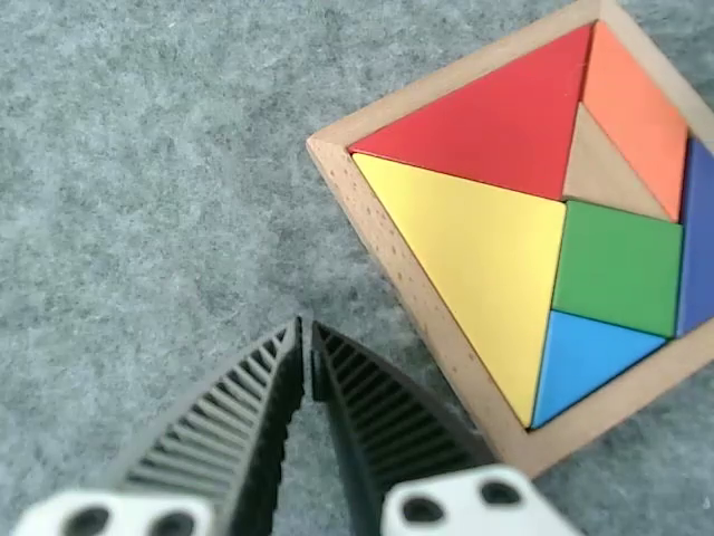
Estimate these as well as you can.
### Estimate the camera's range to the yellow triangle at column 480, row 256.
roughly 15.2 cm

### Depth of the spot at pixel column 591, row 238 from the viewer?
roughly 15.3 cm

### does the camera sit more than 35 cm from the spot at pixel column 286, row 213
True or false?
false

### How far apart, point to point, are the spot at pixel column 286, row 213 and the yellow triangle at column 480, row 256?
roughly 6.4 cm

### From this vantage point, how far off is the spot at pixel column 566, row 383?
roughly 14.3 cm

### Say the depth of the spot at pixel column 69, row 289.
roughly 16.0 cm

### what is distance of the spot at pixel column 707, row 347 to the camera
roughly 14.6 cm

